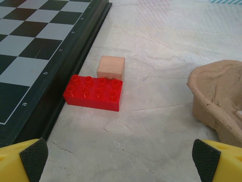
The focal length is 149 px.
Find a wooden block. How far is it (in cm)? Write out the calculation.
Pixel: (110, 67)
Endpoints: (98, 66), (124, 69)
Size in the image = sqrt((124 - 98)^2 + (69 - 66)^2) = 26 px
Real size ≈ 3.1 cm
Distance = focal length * real size / size in the image = 149 * 3.1 / 26 = 17.8 cm
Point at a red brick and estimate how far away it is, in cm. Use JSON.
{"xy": [93, 92], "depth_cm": 16.8}
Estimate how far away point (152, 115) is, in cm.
17.0
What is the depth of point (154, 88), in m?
0.194
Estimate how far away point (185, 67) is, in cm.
21.9
